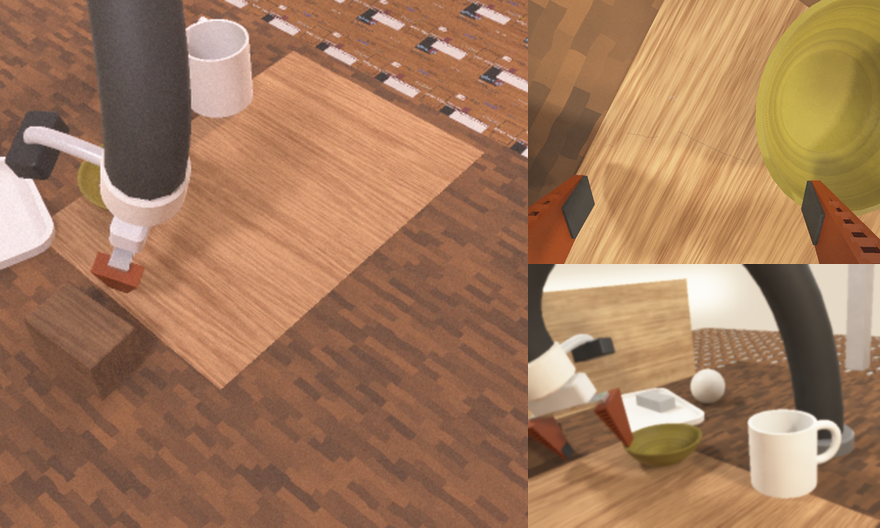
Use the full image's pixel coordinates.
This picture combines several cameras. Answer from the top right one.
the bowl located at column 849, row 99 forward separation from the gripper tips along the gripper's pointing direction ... 5.5 centimeters
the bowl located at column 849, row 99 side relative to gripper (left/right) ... right
